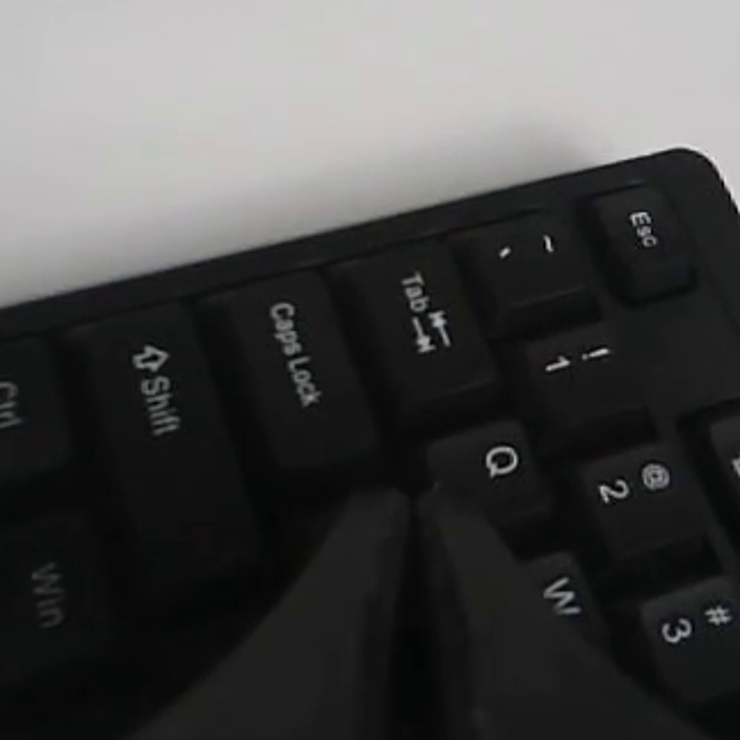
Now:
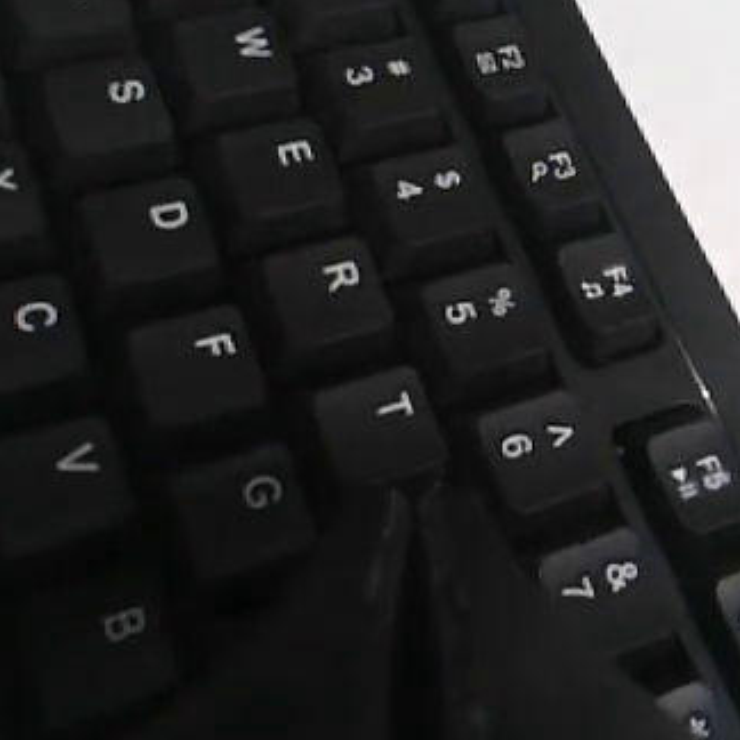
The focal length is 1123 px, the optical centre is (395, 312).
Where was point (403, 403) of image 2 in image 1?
out of view
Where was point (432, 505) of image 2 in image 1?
on the gripper
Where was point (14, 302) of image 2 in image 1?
out of view
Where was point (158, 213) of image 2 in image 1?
out of view
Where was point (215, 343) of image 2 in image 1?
out of view
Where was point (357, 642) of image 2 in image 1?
on the gripper
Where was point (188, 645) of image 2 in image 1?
out of view
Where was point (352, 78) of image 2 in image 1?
[670, 632]
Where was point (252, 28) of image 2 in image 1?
[557, 575]
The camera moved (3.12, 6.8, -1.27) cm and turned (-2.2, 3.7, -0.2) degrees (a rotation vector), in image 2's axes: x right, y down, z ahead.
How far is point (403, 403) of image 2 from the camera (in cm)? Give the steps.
In image 1: out of view, so can't triangulate
Depth ≈ 14.1 cm
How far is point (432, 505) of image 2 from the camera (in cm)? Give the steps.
In image 1: it moves with the camera, so can't triangulate
Depth ≈ 10.9 cm
